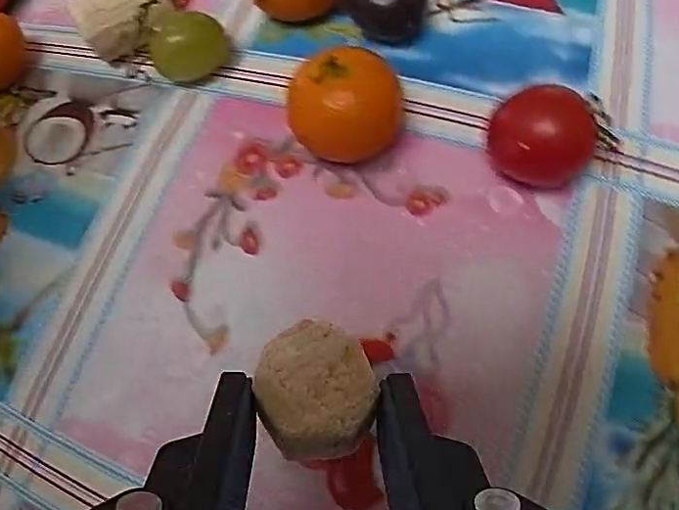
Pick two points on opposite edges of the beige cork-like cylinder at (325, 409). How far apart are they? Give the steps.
True size ≈ 2.7 cm
Opposite edges: (284, 330), (348, 453)
Size in pixels = √((348 − 284)² + (453 − 330)²) = 139 px
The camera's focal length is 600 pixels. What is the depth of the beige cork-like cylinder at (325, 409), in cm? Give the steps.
Depth = focal length × true size ÷ size in pixels = 600 × 2.7 ÷ 139 = 11.7 cm
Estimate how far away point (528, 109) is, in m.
0.154
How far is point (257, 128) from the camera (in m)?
0.198
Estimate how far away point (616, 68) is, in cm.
18.6
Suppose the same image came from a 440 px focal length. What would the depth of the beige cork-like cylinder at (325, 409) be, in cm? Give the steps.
Depth = focal length × true size ÷ size in pixels = 440 × 2.7 ÷ 139 = 8.5 cm
